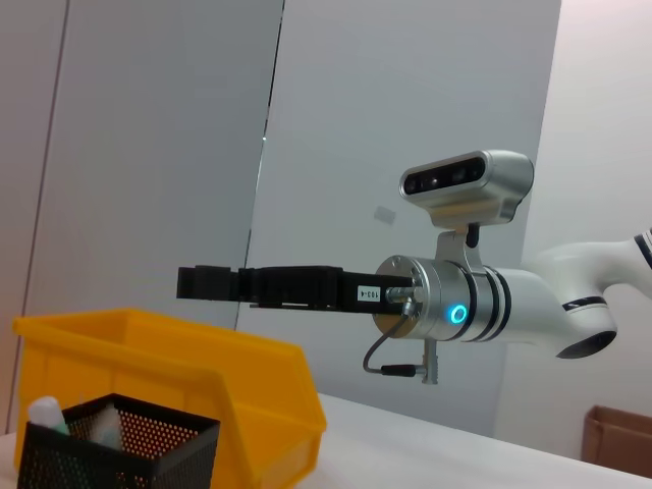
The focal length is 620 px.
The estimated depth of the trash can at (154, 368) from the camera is 43.1 cm.
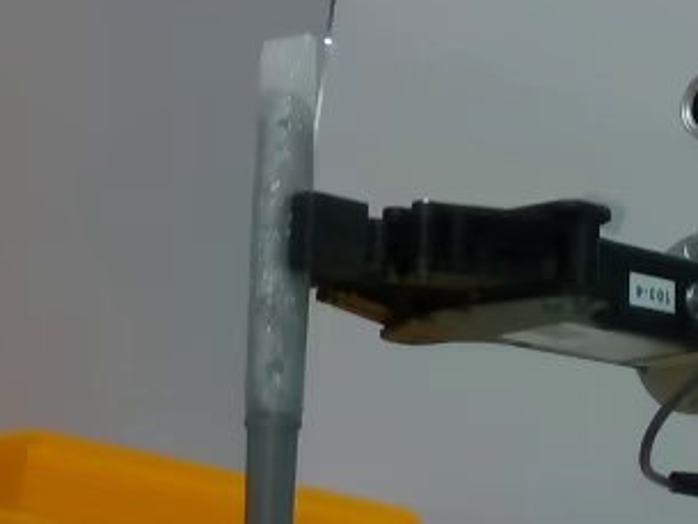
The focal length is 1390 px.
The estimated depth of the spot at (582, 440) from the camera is 90.4 cm.
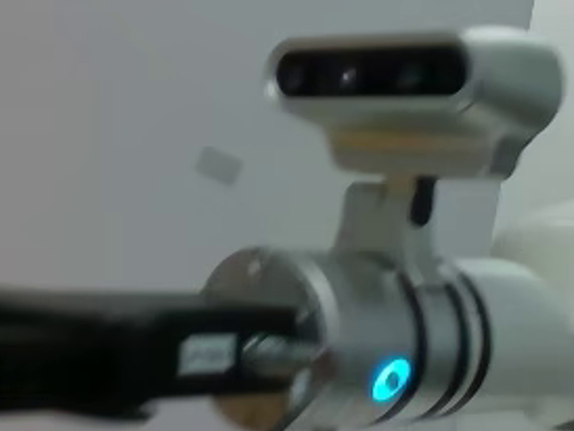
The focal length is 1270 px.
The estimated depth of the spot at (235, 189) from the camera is 89.6 cm.
